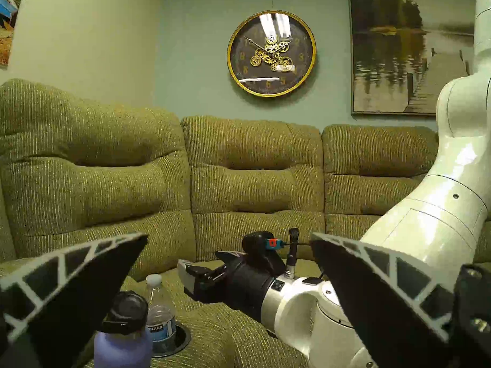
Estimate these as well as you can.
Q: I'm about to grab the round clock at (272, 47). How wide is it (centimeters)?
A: 59.2 cm
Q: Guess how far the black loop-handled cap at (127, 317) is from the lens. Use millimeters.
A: 261 mm
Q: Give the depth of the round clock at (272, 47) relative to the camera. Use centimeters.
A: 169.8 cm
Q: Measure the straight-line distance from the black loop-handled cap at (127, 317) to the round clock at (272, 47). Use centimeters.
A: 177.5 cm
